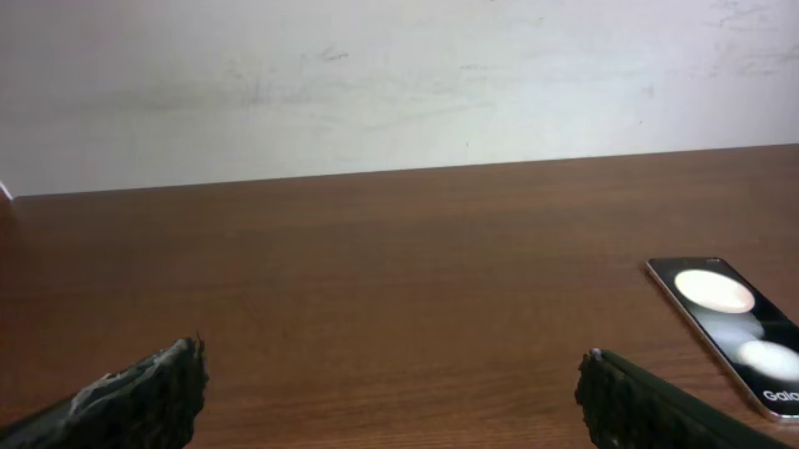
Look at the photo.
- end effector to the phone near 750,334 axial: 168 mm.
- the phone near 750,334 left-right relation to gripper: Right.
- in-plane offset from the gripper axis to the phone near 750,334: Right 268 mm, down 138 mm.
